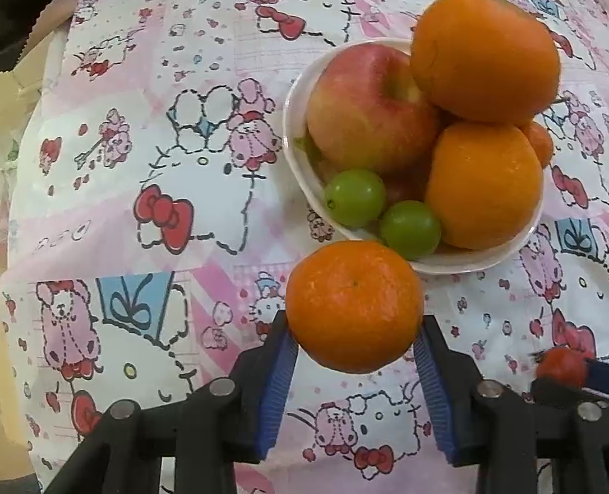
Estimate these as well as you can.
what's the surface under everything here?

It's a pink and white cloth printed with cartoon characters and red bows.

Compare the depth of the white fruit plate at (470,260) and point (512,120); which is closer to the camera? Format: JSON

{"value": "point (512,120)"}

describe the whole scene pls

A white bowl holding orange citrus fruits, a reddish apple and green round fruits sits on a pink and white cartoon-print cloth. Black gripper fingers reach in from the bottom with an orange fruit between them. A small red fruit is off at the right edge.

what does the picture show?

A gripper has an orange citrus fruit between its fingers, next to a white bowl of fruit on a cartoon-print cloth.

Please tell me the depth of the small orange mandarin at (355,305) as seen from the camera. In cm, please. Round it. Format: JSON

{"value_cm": 10}

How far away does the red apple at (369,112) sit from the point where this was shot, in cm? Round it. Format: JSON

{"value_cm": 17}

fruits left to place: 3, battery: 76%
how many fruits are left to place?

There are 3 fruits left to place.

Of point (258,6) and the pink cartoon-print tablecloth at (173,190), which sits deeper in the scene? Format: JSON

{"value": "point (258,6)"}

